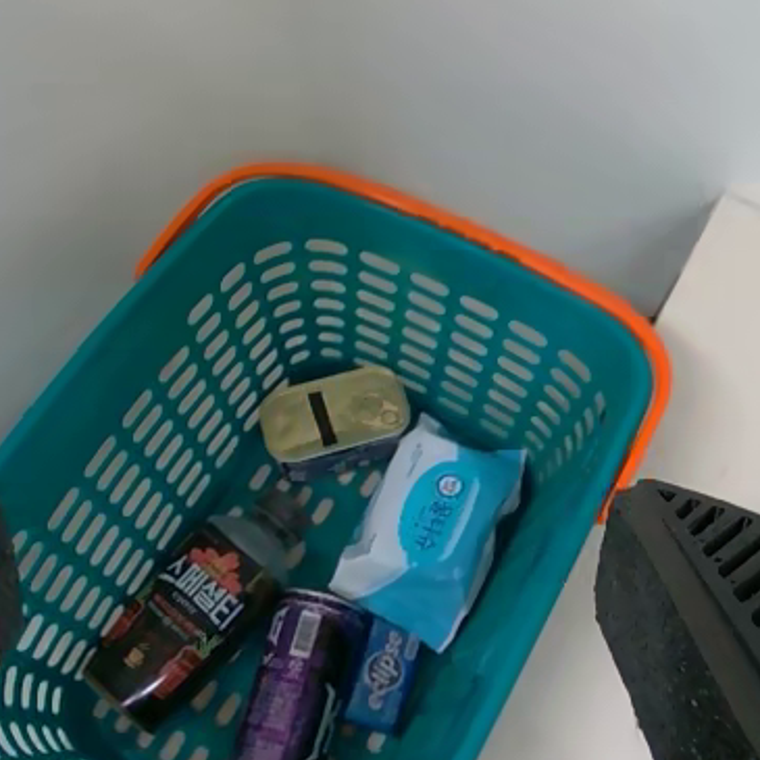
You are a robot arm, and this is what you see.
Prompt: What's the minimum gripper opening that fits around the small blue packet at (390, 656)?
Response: 3.4 cm

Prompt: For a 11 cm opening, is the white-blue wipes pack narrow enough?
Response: yes

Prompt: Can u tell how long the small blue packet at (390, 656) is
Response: 6.3 cm

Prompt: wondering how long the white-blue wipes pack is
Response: 12.7 cm

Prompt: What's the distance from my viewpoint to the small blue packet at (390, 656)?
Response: 51.5 cm

